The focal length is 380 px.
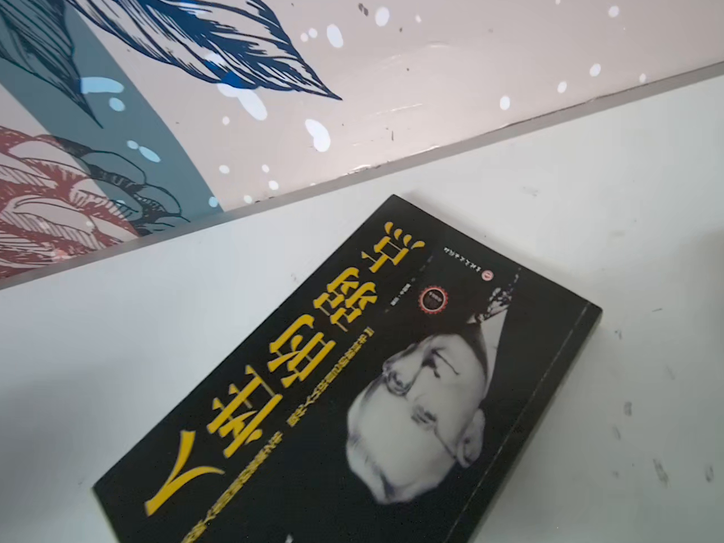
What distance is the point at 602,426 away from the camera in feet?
0.560

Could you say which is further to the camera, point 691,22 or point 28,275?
point 28,275

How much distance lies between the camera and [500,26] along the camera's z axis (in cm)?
29.2

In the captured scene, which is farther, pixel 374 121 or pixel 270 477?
pixel 374 121

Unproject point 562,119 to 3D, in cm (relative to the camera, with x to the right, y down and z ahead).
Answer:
(18.9, -13.3, 32.3)

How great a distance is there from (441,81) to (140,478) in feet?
1.089

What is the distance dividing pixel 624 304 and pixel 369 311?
0.494 ft

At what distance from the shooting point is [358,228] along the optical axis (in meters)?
0.302

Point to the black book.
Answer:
(356,408)

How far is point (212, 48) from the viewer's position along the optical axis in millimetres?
311

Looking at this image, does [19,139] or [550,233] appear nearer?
[550,233]

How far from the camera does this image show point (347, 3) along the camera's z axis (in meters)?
0.288

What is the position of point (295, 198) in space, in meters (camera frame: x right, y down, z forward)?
(-0.060, -0.066, 0.372)

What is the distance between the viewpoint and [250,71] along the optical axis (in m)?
0.321

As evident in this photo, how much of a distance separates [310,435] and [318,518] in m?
0.035

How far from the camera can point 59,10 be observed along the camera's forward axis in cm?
29.2

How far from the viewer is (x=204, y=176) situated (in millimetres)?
378

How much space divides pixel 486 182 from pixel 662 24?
8.43 inches
